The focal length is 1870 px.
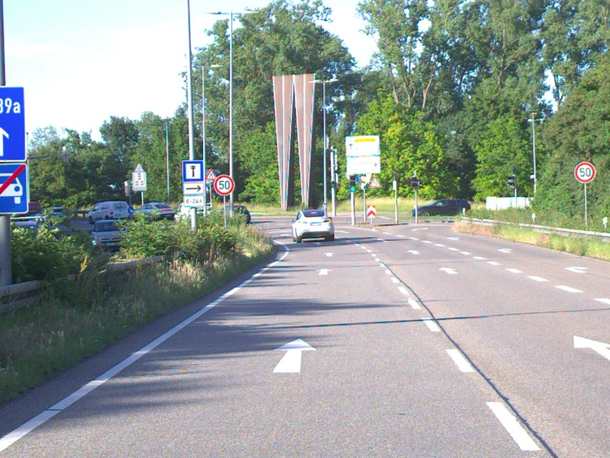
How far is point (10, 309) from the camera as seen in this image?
66.1ft

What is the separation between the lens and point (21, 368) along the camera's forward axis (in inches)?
669

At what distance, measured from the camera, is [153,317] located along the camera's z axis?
25.9 meters

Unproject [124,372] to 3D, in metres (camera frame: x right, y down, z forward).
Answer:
(-1.76, 1.39, 18.33)

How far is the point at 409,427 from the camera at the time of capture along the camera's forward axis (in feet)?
44.7

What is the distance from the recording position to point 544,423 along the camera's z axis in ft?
45.6

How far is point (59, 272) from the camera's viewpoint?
23.0 meters

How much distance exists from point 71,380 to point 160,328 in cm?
768

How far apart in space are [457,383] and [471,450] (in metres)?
4.81

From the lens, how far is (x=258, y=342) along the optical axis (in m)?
22.6

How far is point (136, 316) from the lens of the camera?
24.6 meters

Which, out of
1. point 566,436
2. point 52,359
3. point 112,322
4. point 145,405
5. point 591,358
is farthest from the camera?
point 112,322

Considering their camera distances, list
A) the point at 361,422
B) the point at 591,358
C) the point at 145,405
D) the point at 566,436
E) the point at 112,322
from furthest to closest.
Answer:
the point at 112,322
the point at 591,358
the point at 145,405
the point at 361,422
the point at 566,436

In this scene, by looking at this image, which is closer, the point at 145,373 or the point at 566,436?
the point at 566,436

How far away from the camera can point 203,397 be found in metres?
15.9

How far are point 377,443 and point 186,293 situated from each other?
60.4 feet

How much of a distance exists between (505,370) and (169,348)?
4936 millimetres

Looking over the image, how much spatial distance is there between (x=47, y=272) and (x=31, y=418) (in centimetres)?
892

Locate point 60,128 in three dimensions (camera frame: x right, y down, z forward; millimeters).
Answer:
(-2938, -1199, 22559)

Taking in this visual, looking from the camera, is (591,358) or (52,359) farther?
(591,358)

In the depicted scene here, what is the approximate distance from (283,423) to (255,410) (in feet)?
3.10

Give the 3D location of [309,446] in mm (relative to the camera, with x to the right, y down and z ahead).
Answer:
(34, 1438, 12476)

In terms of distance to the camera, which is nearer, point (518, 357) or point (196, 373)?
point (196, 373)
